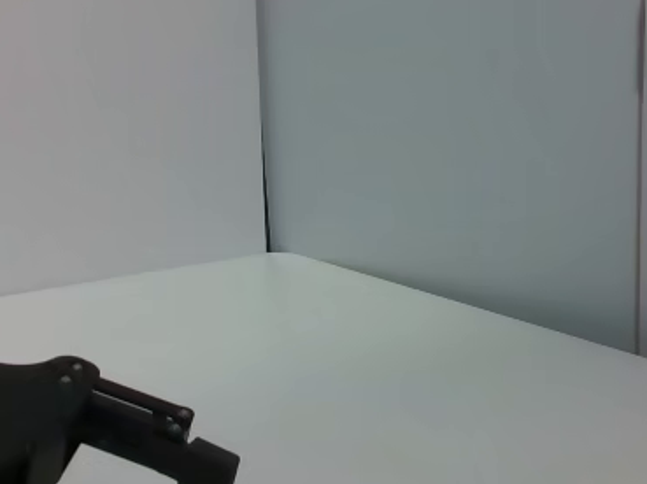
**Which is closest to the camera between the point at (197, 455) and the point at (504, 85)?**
The point at (197, 455) is closer.

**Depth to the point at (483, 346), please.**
I'd estimate 651 mm.

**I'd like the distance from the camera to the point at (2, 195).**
About 796 mm.

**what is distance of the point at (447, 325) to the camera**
It's roughly 695 mm from the lens.

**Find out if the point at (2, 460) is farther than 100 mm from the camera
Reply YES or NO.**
YES.

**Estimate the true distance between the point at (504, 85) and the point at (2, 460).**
Estimated: 467 mm.

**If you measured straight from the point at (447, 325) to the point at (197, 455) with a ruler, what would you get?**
approx 359 mm

